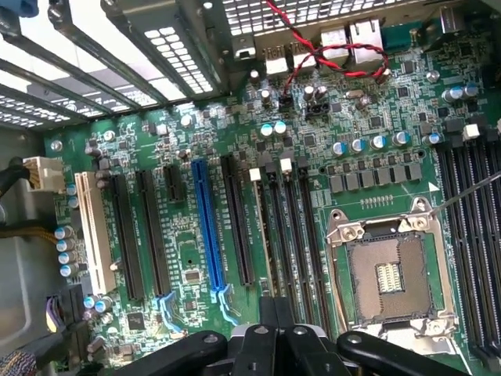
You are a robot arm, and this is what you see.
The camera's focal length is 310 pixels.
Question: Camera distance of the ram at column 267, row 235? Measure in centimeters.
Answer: The ram at column 267, row 235 has a depth from the camera of 21.4 cm.

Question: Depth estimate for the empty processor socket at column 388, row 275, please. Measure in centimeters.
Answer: The distance from the camera to the empty processor socket at column 388, row 275 is 20.9 cm.

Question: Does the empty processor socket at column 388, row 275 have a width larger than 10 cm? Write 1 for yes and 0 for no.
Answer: 0

